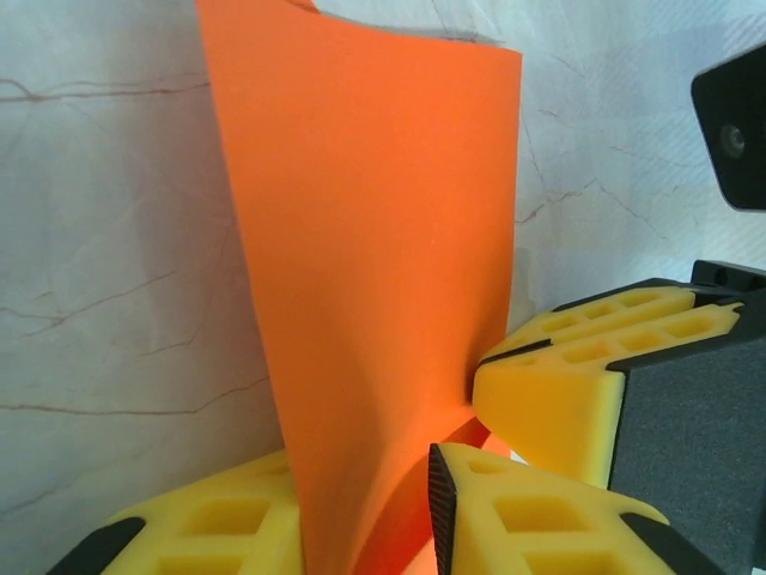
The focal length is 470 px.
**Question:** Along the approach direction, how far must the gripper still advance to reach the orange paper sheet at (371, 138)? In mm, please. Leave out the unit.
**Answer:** 28

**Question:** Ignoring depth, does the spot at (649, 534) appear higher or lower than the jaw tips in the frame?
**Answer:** lower

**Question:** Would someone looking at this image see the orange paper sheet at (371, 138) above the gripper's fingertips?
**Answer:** yes

